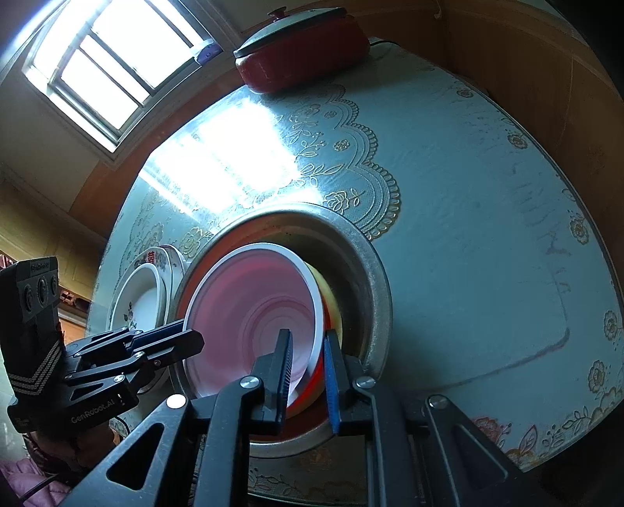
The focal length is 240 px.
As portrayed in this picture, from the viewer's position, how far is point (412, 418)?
62 millimetres

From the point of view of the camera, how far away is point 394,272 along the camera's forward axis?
0.576 feet

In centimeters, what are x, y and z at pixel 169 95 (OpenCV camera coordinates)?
(-82.1, -105.2, 96.0)

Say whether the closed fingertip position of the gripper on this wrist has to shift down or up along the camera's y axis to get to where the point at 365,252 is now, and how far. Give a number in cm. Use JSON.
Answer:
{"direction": "up", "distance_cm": 4.7}

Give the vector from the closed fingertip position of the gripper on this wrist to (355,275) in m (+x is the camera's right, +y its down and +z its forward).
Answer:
(0.026, -0.034, 0.009)

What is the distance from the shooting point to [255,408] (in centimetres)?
6.9

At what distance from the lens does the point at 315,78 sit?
0.387 metres

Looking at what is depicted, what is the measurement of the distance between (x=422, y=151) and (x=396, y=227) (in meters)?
0.101

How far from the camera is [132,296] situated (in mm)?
286

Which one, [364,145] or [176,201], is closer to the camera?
[364,145]

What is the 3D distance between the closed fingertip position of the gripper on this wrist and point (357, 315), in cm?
3.1

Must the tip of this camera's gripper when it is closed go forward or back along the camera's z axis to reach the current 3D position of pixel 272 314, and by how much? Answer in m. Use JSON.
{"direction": "forward", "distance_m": 0.047}

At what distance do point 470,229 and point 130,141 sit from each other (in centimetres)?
190.2

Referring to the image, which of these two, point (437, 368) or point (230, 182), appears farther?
point (230, 182)

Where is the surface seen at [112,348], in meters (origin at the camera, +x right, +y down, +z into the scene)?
(-0.156, 0.061, 0.138)

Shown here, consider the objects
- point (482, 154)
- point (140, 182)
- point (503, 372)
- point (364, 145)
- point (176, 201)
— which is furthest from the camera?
point (140, 182)

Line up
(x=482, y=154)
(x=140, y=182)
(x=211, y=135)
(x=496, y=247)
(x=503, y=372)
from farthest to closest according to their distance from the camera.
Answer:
(x=140, y=182) > (x=211, y=135) > (x=482, y=154) > (x=496, y=247) > (x=503, y=372)

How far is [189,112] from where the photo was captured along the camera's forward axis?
3.620 feet

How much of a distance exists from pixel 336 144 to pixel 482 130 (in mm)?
183

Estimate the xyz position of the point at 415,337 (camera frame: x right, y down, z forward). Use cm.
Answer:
(7.4, 4.5, 15.1)

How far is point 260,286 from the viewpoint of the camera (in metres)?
0.170

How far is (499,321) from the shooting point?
126 millimetres

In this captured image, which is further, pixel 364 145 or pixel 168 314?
pixel 364 145

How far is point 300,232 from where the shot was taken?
0.168 metres

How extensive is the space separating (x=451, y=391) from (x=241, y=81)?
150.7 centimetres

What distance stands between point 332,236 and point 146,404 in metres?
0.313
